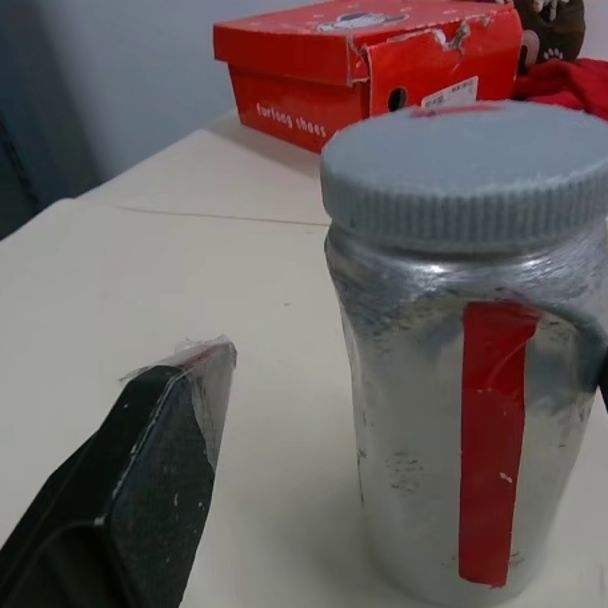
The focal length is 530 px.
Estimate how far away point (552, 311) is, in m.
0.079
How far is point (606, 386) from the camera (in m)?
0.090
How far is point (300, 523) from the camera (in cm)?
15.8
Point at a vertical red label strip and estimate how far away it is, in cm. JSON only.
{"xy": [476, 402], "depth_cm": 8.8}
